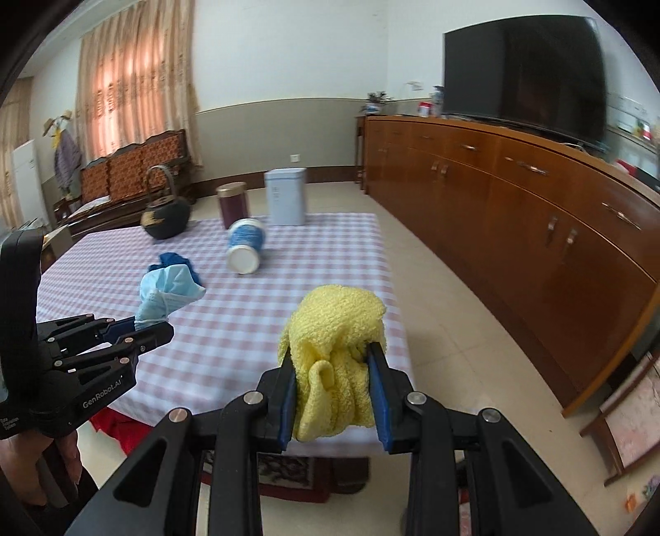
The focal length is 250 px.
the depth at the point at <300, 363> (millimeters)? 106 mm
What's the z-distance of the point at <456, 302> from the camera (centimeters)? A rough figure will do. 103 cm
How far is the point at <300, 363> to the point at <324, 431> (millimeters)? 34 mm
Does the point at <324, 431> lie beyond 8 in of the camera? no
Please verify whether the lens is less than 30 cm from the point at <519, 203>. no
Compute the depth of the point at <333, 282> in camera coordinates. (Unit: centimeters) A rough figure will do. 38 cm
